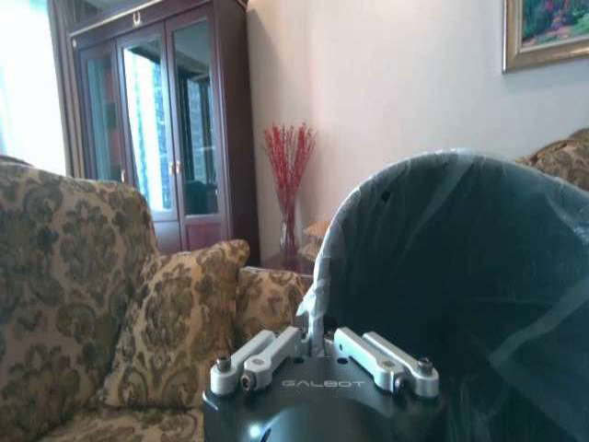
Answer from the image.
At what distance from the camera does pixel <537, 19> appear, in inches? 71.7 in
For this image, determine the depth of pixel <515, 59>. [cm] 186.9 cm
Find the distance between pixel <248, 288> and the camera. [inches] 39.0 in
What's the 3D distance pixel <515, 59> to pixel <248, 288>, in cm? 199.5 cm
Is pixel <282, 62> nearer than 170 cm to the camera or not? no
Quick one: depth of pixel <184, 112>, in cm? 232.7 cm
